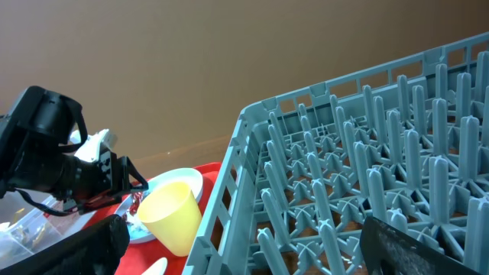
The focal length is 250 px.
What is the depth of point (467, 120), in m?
0.25
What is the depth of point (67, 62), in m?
0.64
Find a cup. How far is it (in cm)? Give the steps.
Position in the image: (169, 218)
Opposite edges: (156, 236), (194, 198)
Size in the image = √((194 − 156)² + (236 − 198)²) = 54 px
Real size ≈ 6.7 cm
Depth = focal length × real size / size in the image = 250 × 6.7 / 54 = 31.0 cm
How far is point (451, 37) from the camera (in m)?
0.50
